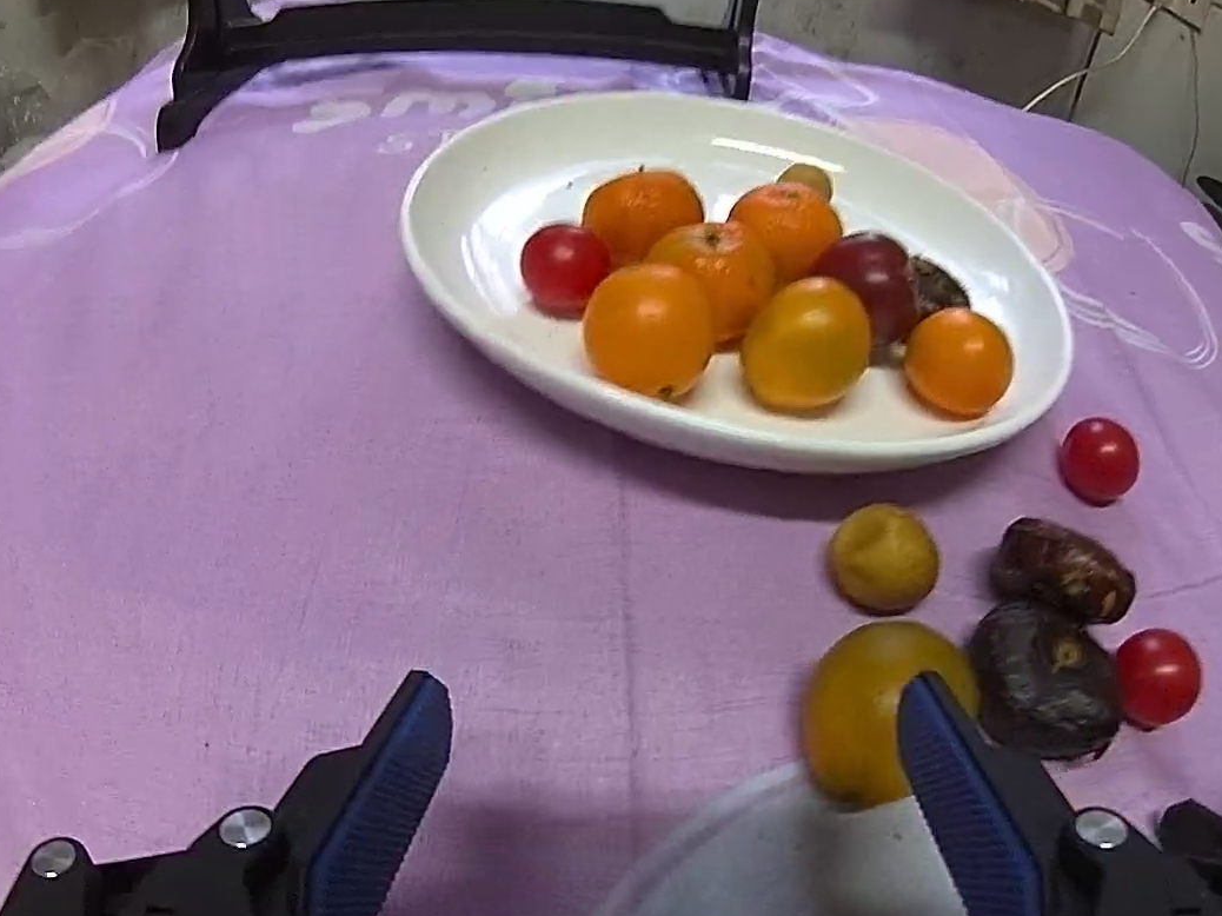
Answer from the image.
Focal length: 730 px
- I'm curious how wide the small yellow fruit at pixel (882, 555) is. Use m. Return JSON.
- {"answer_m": 0.029}
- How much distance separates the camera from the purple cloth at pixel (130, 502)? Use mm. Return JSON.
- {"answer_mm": 168}
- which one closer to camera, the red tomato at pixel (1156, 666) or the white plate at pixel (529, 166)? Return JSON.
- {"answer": "red tomato"}
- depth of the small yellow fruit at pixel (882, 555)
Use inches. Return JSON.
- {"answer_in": 6.8}
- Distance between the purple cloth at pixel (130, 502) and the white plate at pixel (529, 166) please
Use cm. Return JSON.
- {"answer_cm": 21.3}
